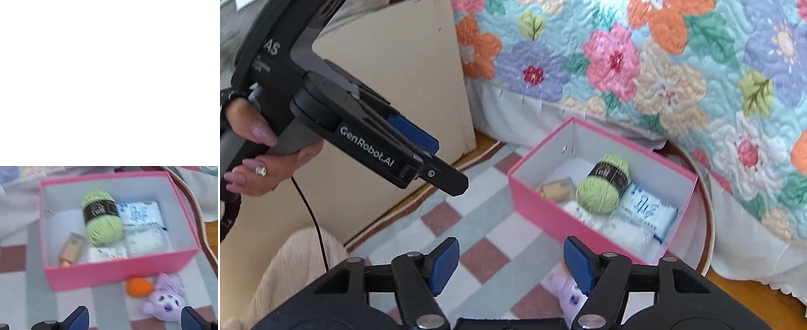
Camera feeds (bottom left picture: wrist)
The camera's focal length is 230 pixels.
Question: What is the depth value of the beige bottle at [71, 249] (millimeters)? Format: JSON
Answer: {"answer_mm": 461}

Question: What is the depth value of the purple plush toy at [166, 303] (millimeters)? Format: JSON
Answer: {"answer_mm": 433}

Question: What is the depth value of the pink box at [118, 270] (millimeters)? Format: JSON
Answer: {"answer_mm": 423}

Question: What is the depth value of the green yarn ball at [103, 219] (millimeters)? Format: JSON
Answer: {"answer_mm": 464}

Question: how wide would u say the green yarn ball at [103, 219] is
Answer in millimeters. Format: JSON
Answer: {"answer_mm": 74}

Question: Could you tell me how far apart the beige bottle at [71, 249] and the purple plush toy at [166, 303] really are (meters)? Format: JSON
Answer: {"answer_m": 0.219}

